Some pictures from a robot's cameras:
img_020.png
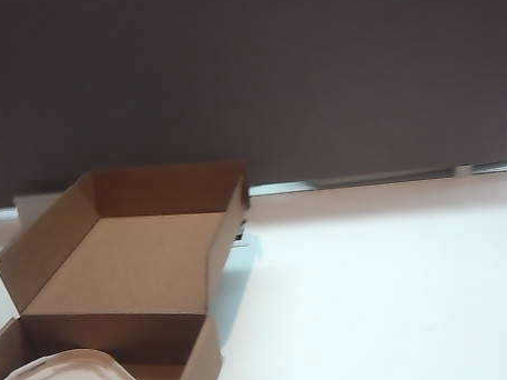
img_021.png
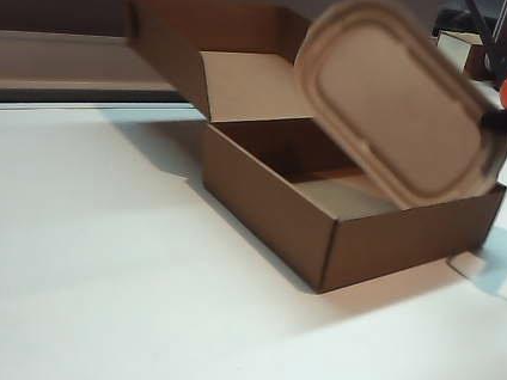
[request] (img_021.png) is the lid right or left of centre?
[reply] Right
